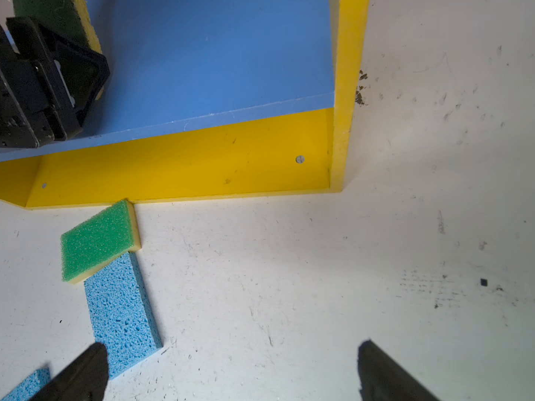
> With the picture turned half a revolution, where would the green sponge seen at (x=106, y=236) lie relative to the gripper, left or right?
right
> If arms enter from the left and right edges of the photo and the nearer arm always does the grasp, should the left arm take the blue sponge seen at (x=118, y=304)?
yes
